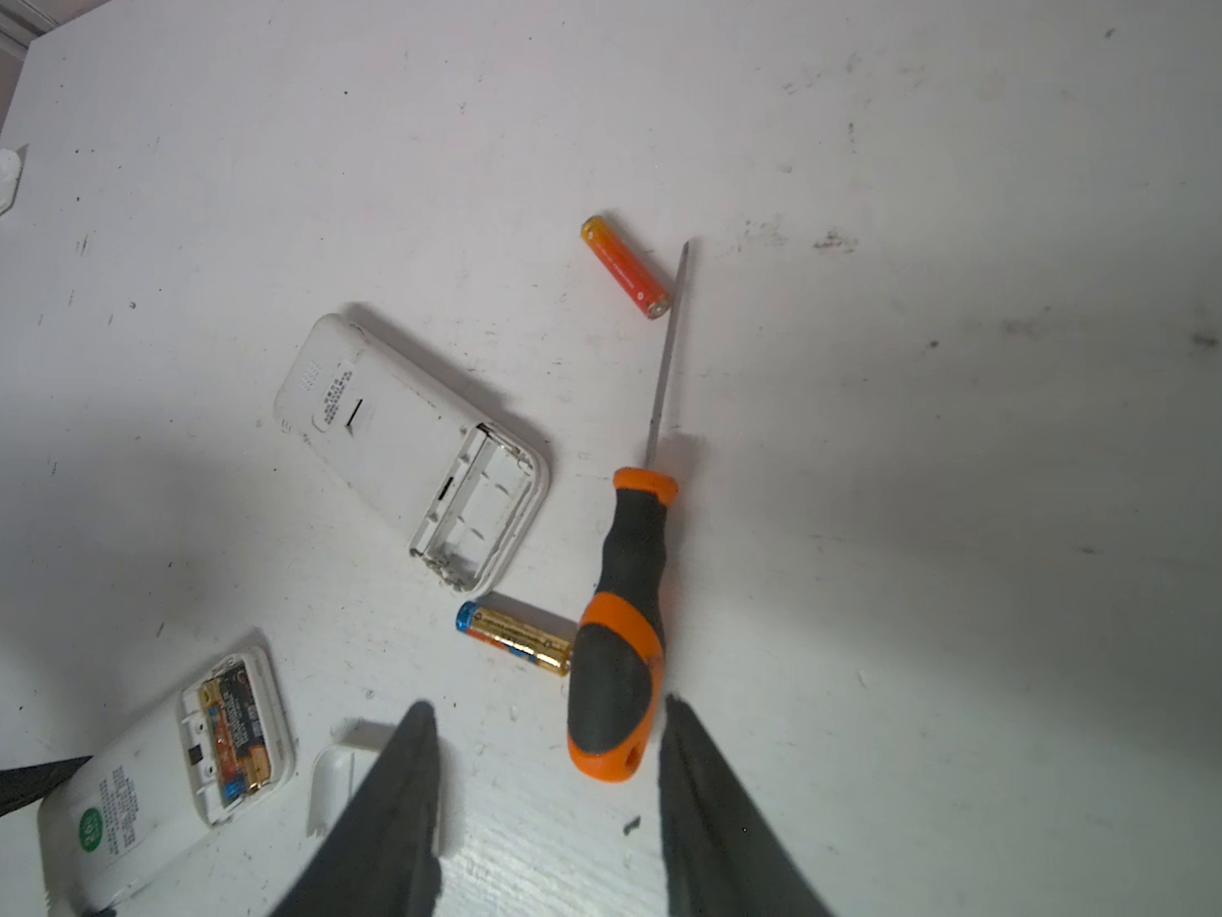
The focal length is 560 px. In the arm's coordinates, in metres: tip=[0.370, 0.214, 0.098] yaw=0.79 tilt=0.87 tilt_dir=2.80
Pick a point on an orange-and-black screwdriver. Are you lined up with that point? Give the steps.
Orange-and-black screwdriver: at (615, 675)
Going straight down, the gripper lands at: (654, 675)
Offset right in the image ≈ -0.010 m
Offset up in the image ≈ 0.000 m
Image right, in the arm's axes = (cos(yaw), sin(yaw)) = (cos(0.79), sin(0.79)) = (0.704, 0.710)
Image up, in the arm's axes = (-sin(yaw), cos(yaw)) = (-0.710, 0.704)
Move = offset right × image right + offset up × image up = -0.010 × (0.704, 0.710) + 0.000 × (-0.710, 0.704) = (-0.007, -0.007) m
New position = tip + move = (0.370, 0.214) + (-0.007, -0.007) = (0.363, 0.207) m
Length of the move = √((-0.007)² + (-0.007)²) = 0.010 m
Lined up (within 0.02 m)? 0.010 < 0.02, so yes
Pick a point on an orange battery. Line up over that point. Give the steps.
Orange battery: at (621, 260)
Going straight down, the gripper lands at: (654, 675)
Offset right in the image ≈ -0.006 m
Offset up in the image ≈ 0.121 m
Image right, in the arm's axes = (cos(yaw), sin(yaw)) = (cos(0.79), sin(0.79)) = (0.704, 0.710)
Image up, in the arm's axes = (-sin(yaw), cos(yaw)) = (-0.710, 0.704)
Move = offset right × image right + offset up × image up = -0.006 × (0.704, 0.710) + 0.121 × (-0.710, 0.704) = (-0.090, 0.081) m
New position = tip + move = (0.370, 0.214) + (-0.090, 0.081) = (0.280, 0.295) m
Length of the move = √((-0.090)² + 0.081²) = 0.121 m
Already lined up (within 0.02 m)? 0.121 ≥ 0.02, so no
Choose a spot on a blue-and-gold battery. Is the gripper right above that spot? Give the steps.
Blue-and-gold battery: at (482, 622)
Going straight down, the gripper lands at: (654, 675)
Offset right in the image ≈ -0.061 m
Offset up in the image ≈ 0.011 m
Image right, in the arm's axes = (cos(yaw), sin(yaw)) = (cos(0.79), sin(0.79)) = (0.704, 0.710)
Image up, in the arm's axes = (-sin(yaw), cos(yaw)) = (-0.710, 0.704)
Move = offset right × image right + offset up × image up = -0.061 × (0.704, 0.710) + 0.011 × (-0.710, 0.704) = (-0.051, -0.036) m
New position = tip + move = (0.370, 0.214) + (-0.051, -0.036) = (0.319, 0.178) m
Length of the move = √((-0.051)² + (-0.036)²) = 0.062 m
Lined up (within 0.02 m)? 0.062 ≥ 0.02, so no
